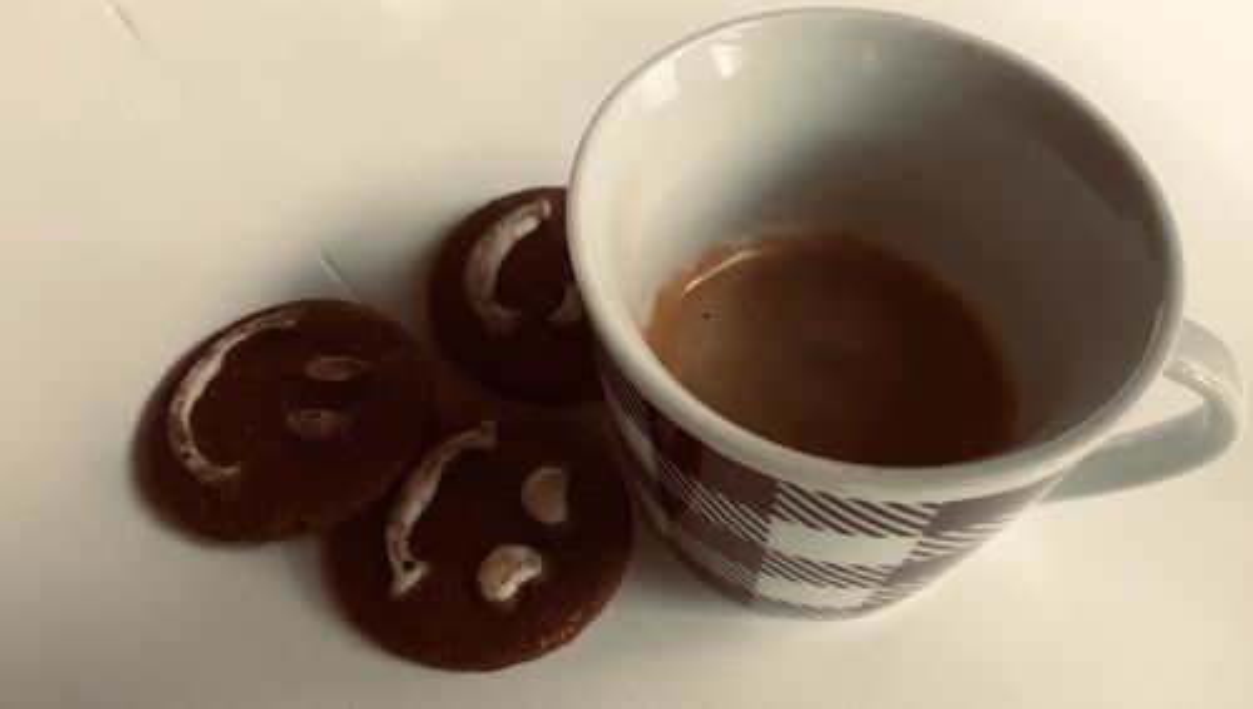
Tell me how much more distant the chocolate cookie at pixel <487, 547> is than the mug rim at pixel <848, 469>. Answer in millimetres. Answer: 56 millimeters
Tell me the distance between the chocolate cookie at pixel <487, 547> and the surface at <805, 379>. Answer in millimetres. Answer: 60 millimeters
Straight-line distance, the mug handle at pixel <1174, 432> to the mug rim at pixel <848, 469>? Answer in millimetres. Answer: 63 millimeters
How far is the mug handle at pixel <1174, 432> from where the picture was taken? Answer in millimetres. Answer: 282 millimeters
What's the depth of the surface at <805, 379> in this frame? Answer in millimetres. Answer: 315 millimeters
